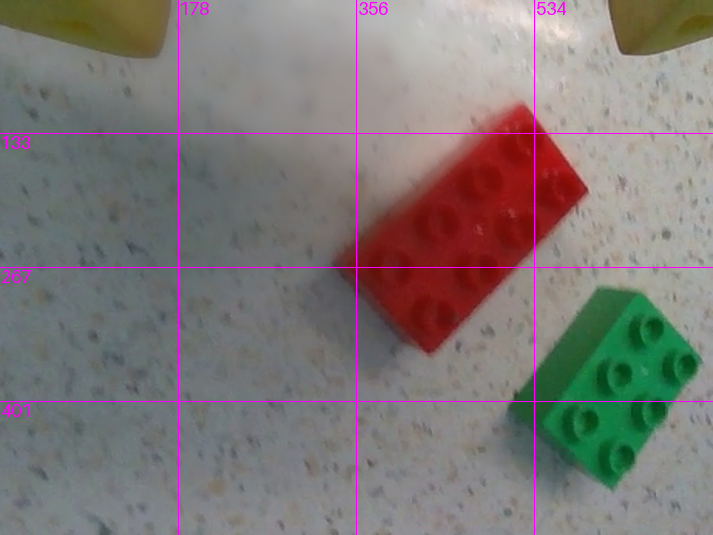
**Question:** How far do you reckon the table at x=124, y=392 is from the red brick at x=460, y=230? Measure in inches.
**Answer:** 3.6 inches

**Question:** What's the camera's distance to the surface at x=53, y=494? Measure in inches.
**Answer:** 5.8 inches

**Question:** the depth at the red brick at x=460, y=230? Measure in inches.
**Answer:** 5.8 inches

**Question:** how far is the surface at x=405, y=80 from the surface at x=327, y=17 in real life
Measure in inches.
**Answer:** 1.0 inches

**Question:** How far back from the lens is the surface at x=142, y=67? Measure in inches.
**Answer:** 5.8 inches

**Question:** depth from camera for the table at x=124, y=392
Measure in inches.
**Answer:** 5.9 inches

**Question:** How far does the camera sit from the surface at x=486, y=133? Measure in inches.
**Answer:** 6.1 inches

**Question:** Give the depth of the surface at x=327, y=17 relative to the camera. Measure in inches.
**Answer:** 6.2 inches

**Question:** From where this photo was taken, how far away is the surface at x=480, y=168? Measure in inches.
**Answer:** 5.8 inches

